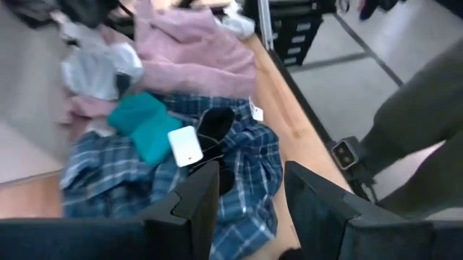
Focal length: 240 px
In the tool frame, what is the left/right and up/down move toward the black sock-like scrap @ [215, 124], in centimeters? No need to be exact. 4 cm to the left and 5 cm down.
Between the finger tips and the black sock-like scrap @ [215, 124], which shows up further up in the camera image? The black sock-like scrap @ [215, 124].
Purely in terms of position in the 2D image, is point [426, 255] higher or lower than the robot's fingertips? Lower.
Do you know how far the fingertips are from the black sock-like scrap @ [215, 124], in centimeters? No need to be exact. 24 cm.
